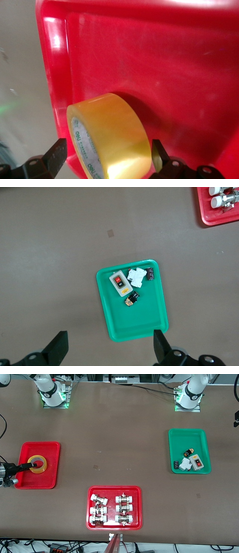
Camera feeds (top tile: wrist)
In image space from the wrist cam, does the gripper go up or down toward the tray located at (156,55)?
Up.

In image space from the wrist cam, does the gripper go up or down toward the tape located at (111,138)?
Up.

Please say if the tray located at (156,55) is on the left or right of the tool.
Right.

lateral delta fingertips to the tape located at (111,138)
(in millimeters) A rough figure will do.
Right 3 millimeters.

